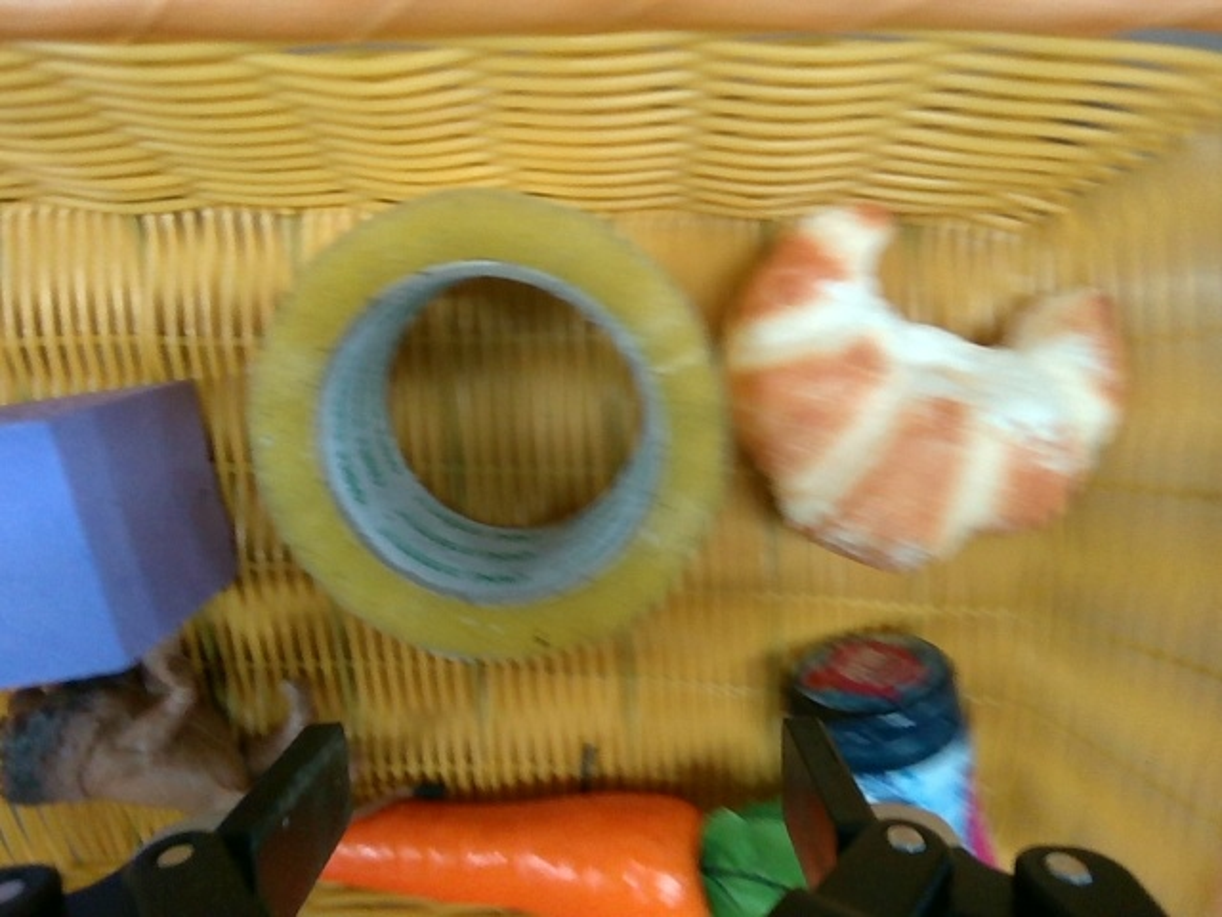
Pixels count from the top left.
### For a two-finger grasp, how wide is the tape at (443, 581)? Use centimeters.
11.1 cm.

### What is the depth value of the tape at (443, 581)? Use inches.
7.4 in.

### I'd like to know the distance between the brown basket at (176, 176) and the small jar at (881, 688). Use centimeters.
23.6 cm.

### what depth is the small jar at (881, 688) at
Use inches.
8.1 in.

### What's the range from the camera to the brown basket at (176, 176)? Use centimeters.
19.4 cm.

